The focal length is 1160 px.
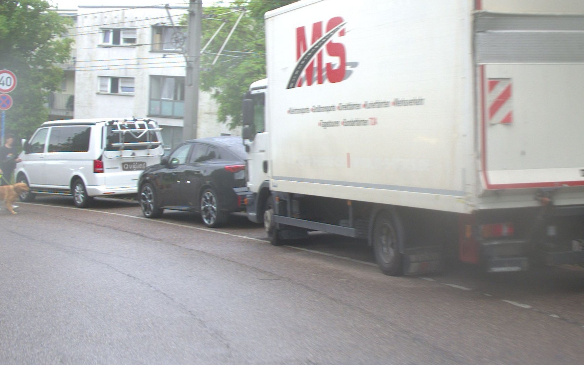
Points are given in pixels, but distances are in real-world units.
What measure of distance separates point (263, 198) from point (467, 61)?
7.59 m

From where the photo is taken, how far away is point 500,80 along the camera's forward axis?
1080cm

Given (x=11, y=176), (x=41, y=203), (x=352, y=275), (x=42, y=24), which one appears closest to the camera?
(x=352, y=275)

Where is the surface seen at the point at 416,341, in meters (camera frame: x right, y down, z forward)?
(0.98, 1.24, 9.06)

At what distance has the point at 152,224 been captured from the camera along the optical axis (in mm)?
21275

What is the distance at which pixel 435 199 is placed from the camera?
1146 cm

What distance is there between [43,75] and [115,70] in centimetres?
3387

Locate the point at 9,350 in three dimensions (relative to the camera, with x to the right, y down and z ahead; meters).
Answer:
(-2.20, 1.30, 9.02)

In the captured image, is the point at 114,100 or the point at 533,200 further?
the point at 114,100

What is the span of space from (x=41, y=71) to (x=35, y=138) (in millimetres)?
4677

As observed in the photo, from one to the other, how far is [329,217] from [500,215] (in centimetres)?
540

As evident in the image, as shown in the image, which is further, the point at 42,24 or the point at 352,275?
the point at 42,24

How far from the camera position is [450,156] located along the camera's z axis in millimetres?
11418

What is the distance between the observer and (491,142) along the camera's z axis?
10.8m

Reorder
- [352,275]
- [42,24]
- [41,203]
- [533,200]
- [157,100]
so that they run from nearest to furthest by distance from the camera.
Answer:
[533,200] < [352,275] < [41,203] < [42,24] < [157,100]

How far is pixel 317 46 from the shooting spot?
48.9ft

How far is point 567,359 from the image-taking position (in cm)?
832

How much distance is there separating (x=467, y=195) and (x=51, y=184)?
17.8 meters

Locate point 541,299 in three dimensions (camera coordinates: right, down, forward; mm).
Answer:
(2383, 1110, 11033)

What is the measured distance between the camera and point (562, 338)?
9.16 meters

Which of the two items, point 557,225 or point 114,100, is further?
point 114,100

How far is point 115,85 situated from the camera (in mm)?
66313

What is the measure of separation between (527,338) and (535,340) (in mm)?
93
